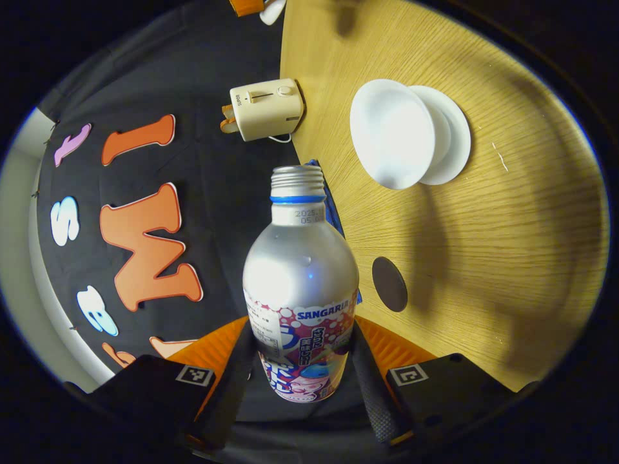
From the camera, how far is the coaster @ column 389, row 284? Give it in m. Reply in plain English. Roughly 0.270 meters from the viewpoint.
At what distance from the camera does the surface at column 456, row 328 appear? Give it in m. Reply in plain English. Depth: 0.149 meters.
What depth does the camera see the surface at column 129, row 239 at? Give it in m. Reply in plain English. It's about 0.419 meters away.
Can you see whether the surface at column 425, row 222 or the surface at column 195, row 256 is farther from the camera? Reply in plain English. It would be the surface at column 195, row 256.
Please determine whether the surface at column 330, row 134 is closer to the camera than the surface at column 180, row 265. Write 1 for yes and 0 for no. 1
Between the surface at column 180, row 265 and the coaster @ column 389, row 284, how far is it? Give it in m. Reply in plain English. approx 0.478 meters
